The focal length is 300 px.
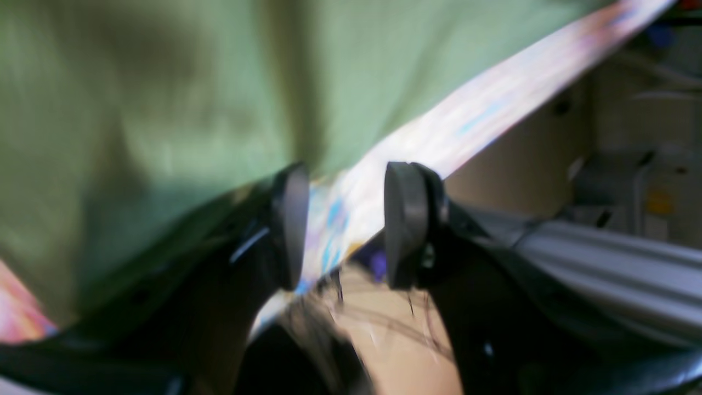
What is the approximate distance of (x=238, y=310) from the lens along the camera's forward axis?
0.260 feet

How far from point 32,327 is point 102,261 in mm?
31

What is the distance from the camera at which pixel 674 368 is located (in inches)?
1.68

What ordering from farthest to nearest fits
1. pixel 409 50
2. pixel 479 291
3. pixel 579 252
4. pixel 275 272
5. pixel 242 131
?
1. pixel 579 252
2. pixel 409 50
3. pixel 242 131
4. pixel 275 272
5. pixel 479 291

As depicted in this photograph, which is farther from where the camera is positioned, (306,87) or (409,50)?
(409,50)

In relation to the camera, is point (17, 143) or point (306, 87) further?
point (306, 87)

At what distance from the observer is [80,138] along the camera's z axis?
0.096 m

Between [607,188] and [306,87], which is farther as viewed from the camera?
[607,188]

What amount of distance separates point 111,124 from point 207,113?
0.099 feet

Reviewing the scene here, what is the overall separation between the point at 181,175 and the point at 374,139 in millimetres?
95

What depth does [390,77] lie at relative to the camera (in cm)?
15.2

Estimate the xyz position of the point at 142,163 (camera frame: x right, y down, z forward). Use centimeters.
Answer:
(-7.7, -1.4, 10.7)

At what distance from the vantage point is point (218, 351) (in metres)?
0.070

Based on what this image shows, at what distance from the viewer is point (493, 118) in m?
0.214

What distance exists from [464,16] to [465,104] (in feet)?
0.171

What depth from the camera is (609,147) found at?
1.711 meters

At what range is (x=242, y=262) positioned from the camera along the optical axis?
0.255ft

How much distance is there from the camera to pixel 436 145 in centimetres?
18.9

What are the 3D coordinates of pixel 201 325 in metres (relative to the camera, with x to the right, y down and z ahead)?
(-0.034, 0.027, 0.064)

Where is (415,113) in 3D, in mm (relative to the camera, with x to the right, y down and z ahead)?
(35, -51, 176)

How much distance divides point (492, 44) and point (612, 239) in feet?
0.546

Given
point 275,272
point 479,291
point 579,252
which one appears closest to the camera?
point 479,291

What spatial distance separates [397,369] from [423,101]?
1.281 metres
